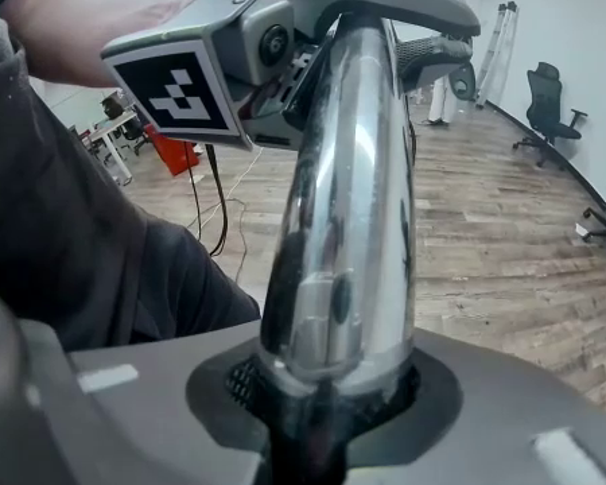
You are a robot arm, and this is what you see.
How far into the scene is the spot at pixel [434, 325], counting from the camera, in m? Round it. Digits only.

0.76

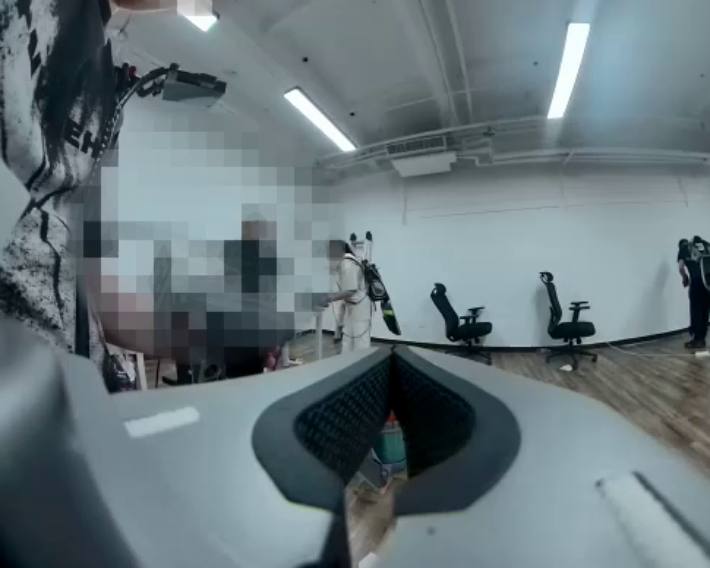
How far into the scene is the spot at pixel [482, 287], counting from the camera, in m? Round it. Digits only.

2.98

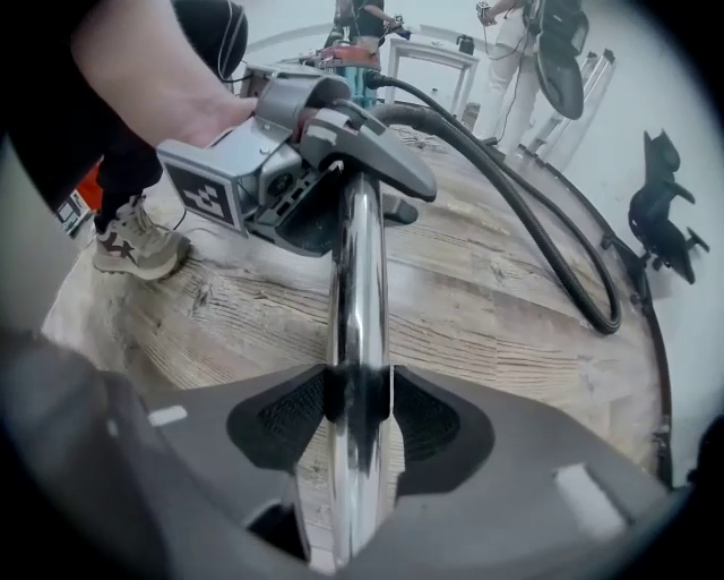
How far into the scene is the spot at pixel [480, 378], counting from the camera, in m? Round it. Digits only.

0.18

